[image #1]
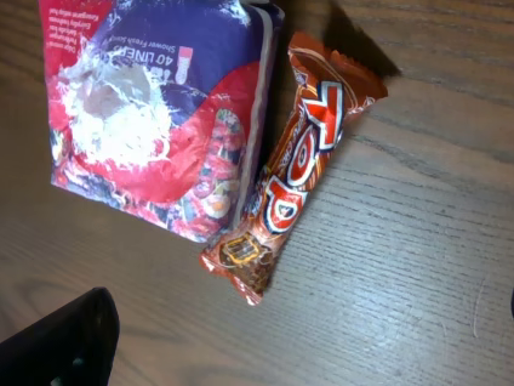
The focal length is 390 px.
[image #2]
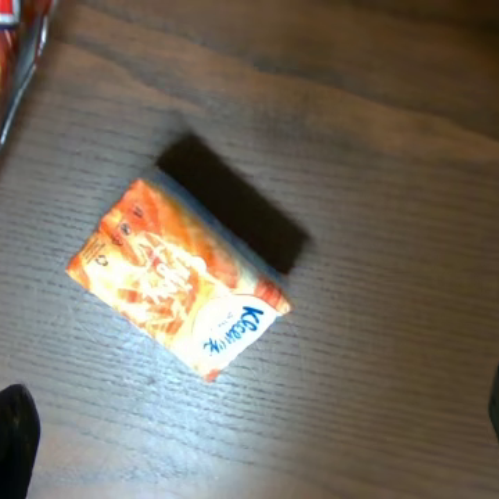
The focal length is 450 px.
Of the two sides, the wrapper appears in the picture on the left.
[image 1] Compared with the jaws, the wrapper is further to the right in the image.
